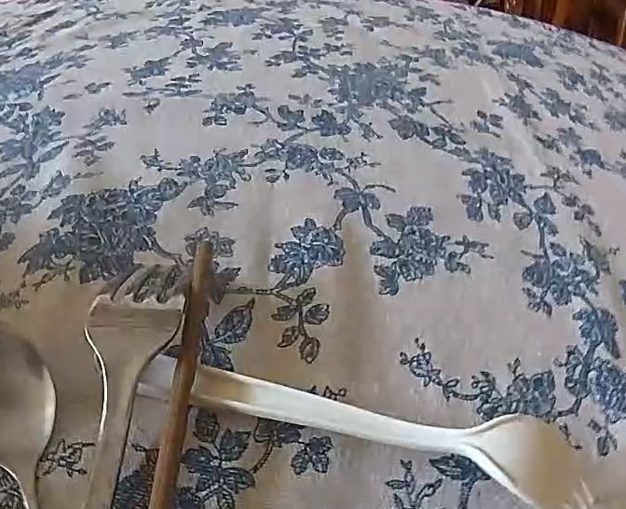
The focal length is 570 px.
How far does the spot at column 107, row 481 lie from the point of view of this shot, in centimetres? 12 centimetres.
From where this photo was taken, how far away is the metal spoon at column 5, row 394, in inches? 5 inches.
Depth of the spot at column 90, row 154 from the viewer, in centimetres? 26 centimetres.
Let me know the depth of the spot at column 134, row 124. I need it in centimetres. 28 centimetres.
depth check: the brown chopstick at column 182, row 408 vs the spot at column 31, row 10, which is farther The spot at column 31, row 10.
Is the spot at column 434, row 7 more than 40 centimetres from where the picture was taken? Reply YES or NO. YES.
